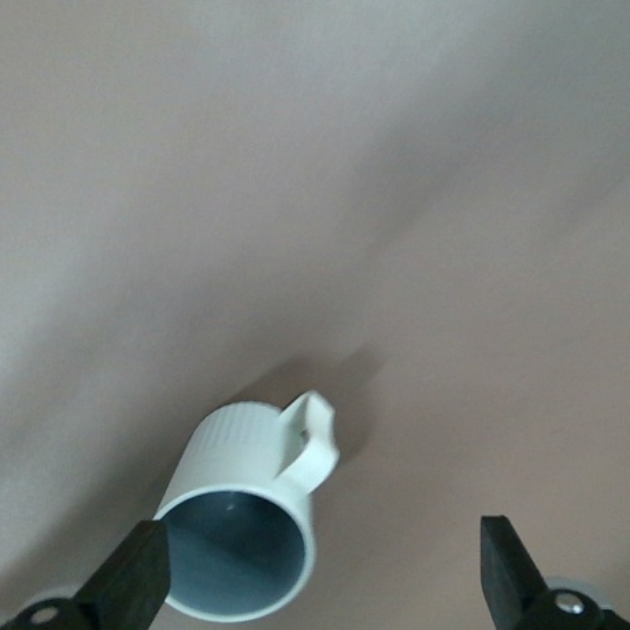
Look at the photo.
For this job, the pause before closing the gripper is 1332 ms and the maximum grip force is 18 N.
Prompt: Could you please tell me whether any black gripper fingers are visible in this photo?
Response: Yes, two are visible.

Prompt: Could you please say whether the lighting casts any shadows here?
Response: Yes, soft, blurred shadows.

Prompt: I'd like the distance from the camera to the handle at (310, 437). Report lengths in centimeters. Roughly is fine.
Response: 26 cm

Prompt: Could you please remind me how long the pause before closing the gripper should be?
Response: The pause before closing the gripper should be 1332 ms.

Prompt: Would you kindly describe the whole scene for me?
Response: A white mug with a grey-blue interior lies on its side on a plain, pale surface. Its open end faces the bottom of the photo and its handle points up and to the right. The rest of the surface is empty.

